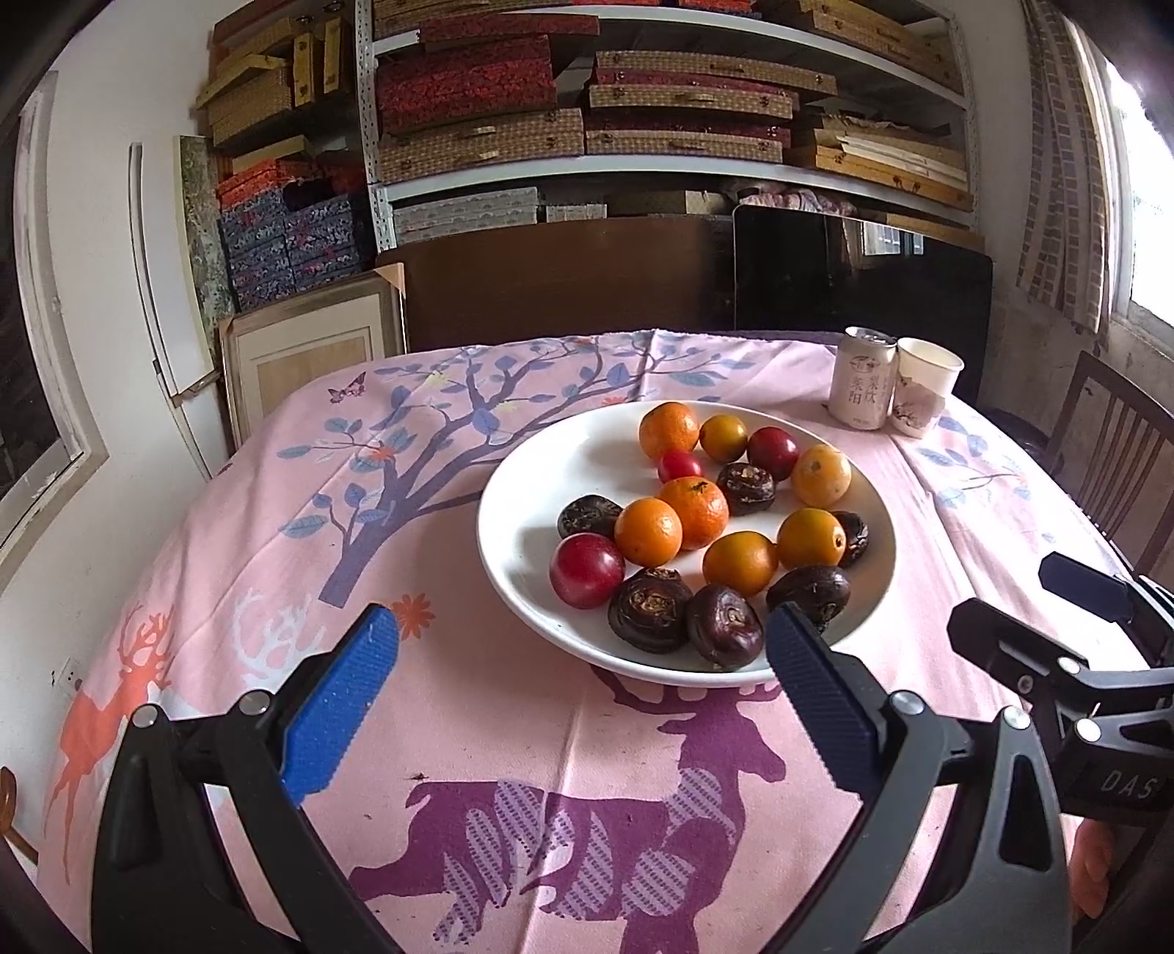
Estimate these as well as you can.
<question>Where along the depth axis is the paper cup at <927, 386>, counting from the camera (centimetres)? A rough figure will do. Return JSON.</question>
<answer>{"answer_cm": 32}</answer>
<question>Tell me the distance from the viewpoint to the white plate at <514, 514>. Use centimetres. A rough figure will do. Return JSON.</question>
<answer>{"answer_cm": 28}</answer>
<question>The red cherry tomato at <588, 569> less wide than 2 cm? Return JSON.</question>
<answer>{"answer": false}</answer>
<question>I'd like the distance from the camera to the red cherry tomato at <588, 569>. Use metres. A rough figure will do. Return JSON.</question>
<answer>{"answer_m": 0.21}</answer>
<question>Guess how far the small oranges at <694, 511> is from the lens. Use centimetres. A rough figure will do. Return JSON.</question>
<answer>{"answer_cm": 24}</answer>
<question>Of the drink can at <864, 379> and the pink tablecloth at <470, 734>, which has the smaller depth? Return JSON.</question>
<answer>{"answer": "pink tablecloth"}</answer>
